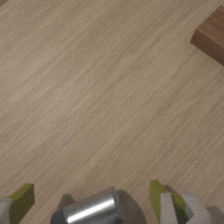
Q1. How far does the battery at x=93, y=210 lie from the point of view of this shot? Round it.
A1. ~11 centimeters

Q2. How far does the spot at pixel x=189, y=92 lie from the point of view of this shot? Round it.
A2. ~15 centimeters

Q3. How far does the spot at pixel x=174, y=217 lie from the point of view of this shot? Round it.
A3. ~8 centimeters

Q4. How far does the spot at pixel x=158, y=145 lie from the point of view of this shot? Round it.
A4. ~14 centimeters

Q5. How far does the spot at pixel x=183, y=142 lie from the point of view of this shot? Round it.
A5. ~14 centimeters

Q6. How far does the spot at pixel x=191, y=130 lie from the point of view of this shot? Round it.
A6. ~14 centimeters

